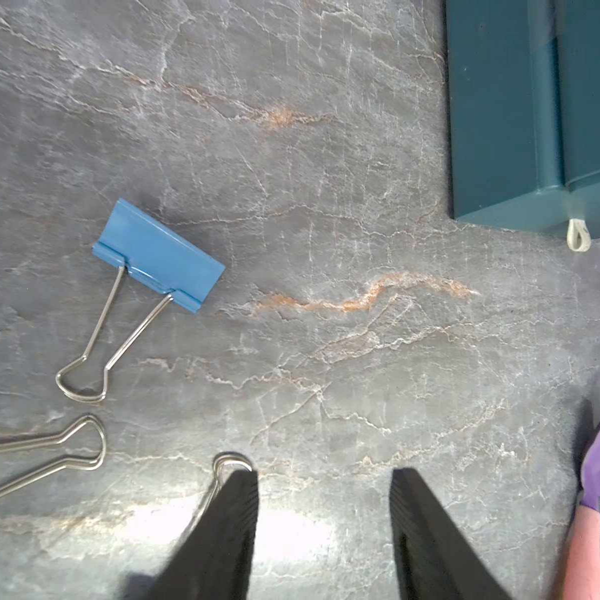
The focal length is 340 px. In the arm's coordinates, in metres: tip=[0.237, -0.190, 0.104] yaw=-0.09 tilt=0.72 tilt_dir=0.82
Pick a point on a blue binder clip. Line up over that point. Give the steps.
Blue binder clip: at (139, 246)
Spot straight below the gripper: (236, 412)
Gap right in the picture ≈ -0.047 m
Gap up in the picture ≈ 0.075 m
Picture right, in the arm's axes = (cos(yaw), sin(yaw)) = (cos(-0.09), sin(-0.09)) = (0.996, -0.090)
Picture up, in the arm's axes = (-sin(yaw), cos(yaw)) = (0.090, 0.996)
Move = gap right · picture right + gap up · picture up = -0.047 · (0.996, -0.090) + 0.075 · (0.090, 0.996) = (-0.040, 0.079) m
New position = tip + move = (0.237, -0.190) + (-0.040, 0.079) = (0.197, -0.111) m
Distance to move = √((-0.040)² + 0.079²) = 0.089 m
Lined up already (within 0.02 m)? 0.089 ≥ 0.02, so no
